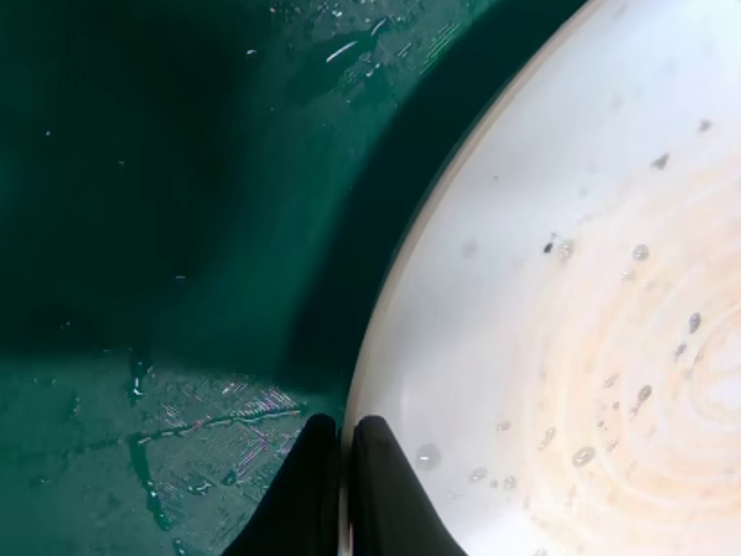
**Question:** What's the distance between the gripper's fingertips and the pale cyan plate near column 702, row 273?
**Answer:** About 3.0in from the pale cyan plate near column 702, row 273.

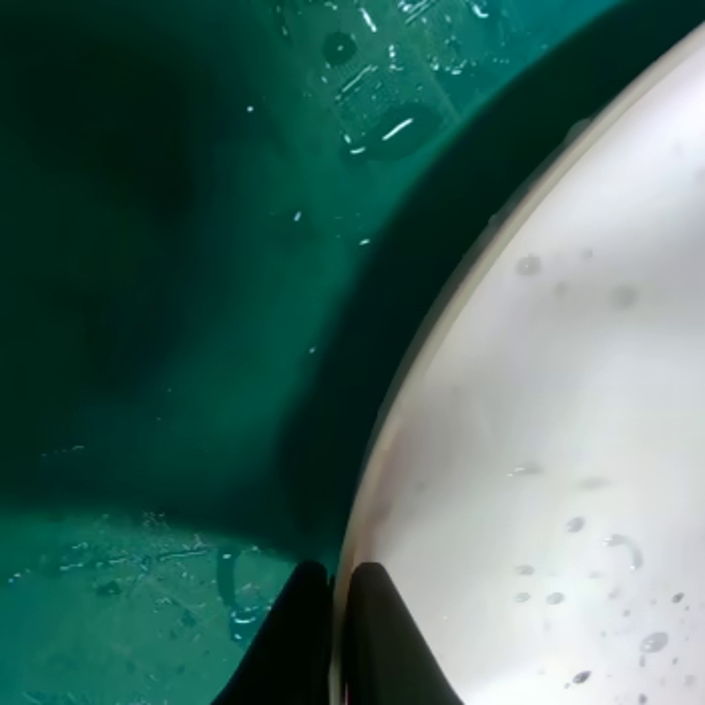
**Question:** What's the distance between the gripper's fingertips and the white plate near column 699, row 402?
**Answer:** About 2.7in from the white plate near column 699, row 402.

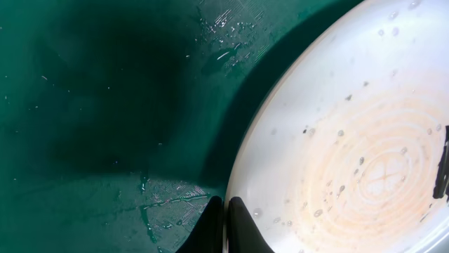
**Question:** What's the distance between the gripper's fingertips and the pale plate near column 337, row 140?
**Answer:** About 2.4in from the pale plate near column 337, row 140.

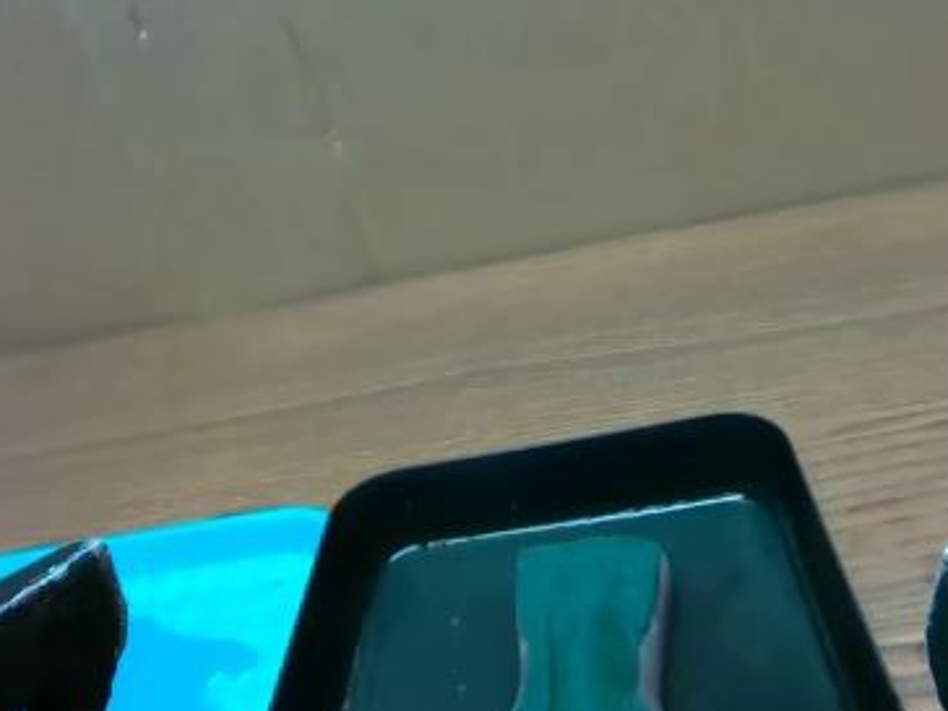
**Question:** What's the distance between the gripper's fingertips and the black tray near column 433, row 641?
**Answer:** About 10.1in from the black tray near column 433, row 641.

